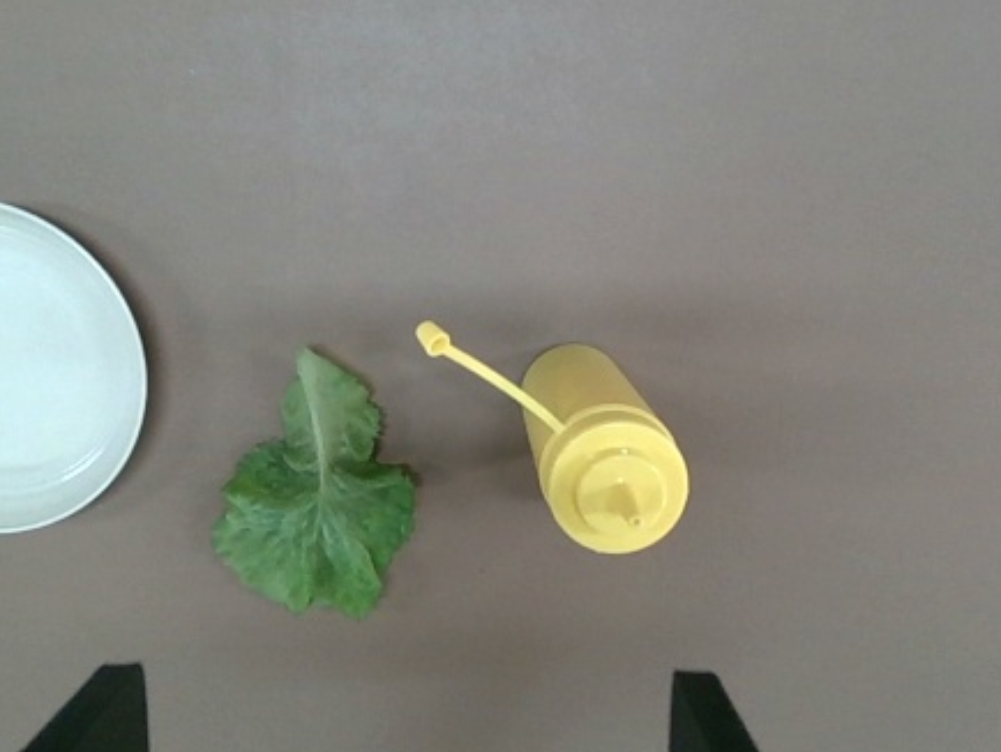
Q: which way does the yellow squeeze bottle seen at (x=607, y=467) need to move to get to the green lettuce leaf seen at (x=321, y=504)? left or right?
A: Left
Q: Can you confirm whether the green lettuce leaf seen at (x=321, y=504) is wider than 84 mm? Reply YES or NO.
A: YES
